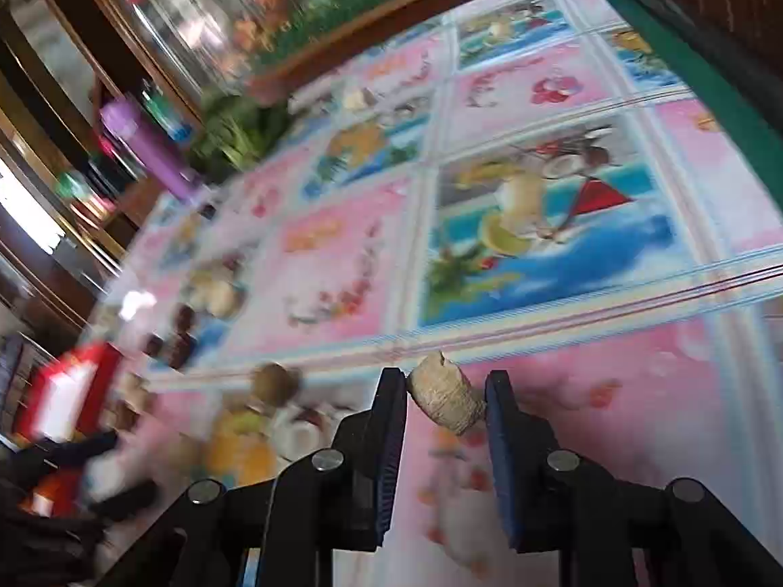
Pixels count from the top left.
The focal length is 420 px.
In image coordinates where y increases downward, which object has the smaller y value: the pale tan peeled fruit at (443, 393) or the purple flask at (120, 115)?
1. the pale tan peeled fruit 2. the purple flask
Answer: 2. the purple flask
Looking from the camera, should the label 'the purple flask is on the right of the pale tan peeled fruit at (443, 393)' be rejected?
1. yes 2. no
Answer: 1. yes
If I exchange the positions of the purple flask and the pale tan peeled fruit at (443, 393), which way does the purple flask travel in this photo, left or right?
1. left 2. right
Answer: 2. right
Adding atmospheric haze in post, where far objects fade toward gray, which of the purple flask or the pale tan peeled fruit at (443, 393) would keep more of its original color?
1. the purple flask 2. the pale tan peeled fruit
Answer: 2. the pale tan peeled fruit
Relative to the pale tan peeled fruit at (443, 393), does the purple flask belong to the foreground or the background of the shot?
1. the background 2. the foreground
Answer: 1. the background
